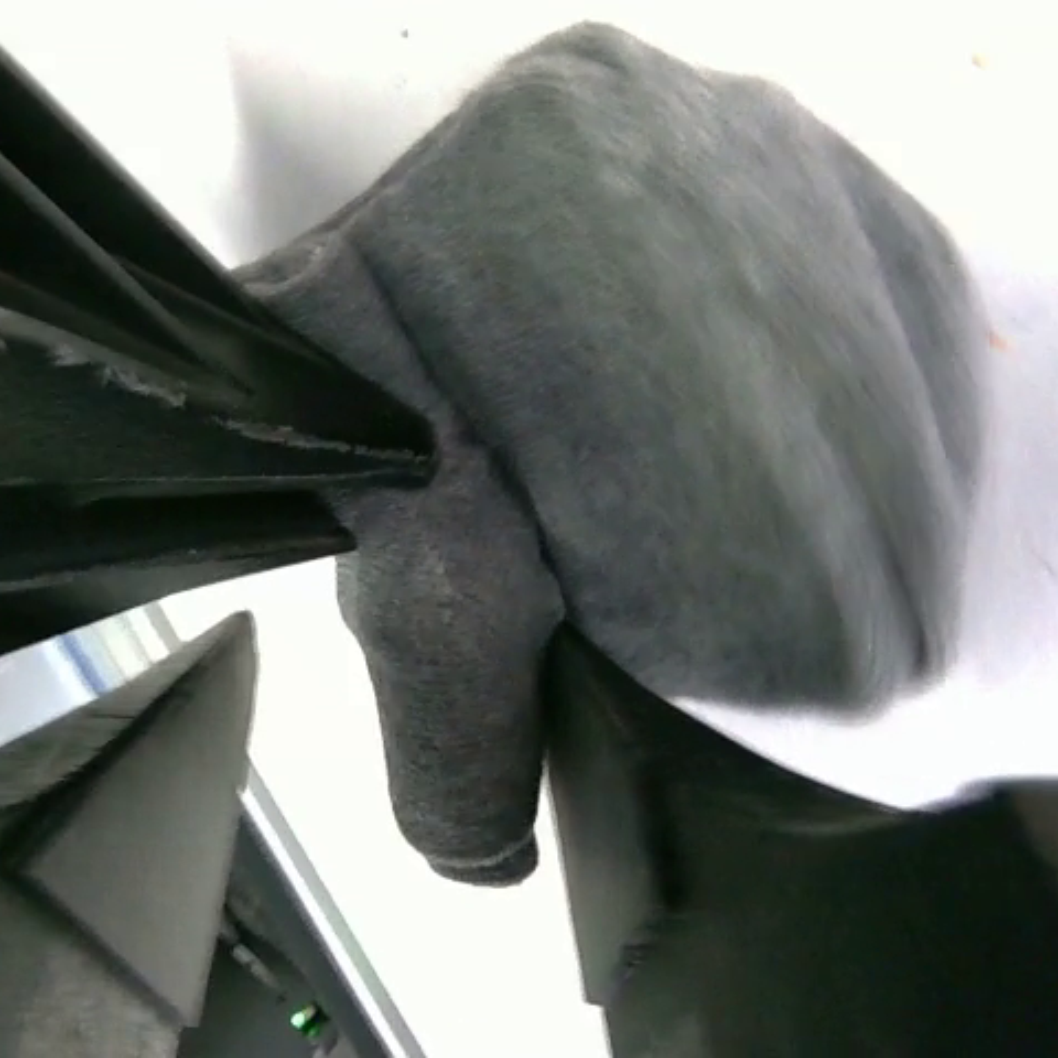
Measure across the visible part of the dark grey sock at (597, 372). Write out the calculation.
Physical span ≈ 9.0 cm
Opposite edges: (465, 101), (759, 704)
Span in pixels = √((759 − 465)² + (704 − 101)²) = 671 px
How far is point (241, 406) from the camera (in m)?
0.097
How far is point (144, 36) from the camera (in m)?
0.141
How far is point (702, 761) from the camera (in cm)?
8.4
